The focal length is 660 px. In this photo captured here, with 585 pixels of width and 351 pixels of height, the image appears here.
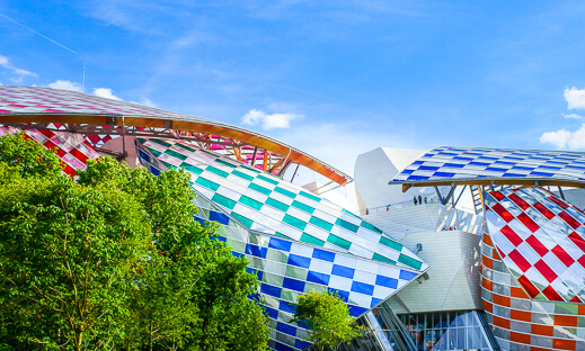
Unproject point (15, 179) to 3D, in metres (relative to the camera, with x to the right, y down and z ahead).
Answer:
(-12.84, 0.20, 32.17)

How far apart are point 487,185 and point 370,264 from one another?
11906 millimetres

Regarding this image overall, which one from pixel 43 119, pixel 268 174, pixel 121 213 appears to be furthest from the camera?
pixel 268 174

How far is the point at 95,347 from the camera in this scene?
16394mm

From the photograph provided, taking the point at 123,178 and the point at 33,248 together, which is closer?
the point at 33,248

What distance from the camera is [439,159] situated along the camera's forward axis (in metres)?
53.2

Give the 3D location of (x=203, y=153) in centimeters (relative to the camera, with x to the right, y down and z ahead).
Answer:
(-725, -179, 5542)

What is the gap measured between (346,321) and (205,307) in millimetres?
9927

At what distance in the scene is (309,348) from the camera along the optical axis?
4710cm

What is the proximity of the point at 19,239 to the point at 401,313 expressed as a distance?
37518 millimetres

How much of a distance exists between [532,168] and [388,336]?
657 inches

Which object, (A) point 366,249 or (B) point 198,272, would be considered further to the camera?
(A) point 366,249

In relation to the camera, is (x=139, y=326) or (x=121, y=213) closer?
(x=121, y=213)

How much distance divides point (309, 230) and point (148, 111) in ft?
51.0

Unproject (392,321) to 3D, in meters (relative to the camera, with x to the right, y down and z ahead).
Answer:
(7.34, 10.69, 47.90)

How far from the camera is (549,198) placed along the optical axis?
47408 mm

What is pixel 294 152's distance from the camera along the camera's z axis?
195 ft

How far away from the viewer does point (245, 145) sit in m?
61.9

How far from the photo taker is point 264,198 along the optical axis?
49859 mm

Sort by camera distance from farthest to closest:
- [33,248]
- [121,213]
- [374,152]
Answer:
[374,152] > [121,213] > [33,248]

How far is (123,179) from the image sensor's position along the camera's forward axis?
95.2ft

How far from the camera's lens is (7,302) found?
1910 cm

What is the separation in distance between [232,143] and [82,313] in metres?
44.4
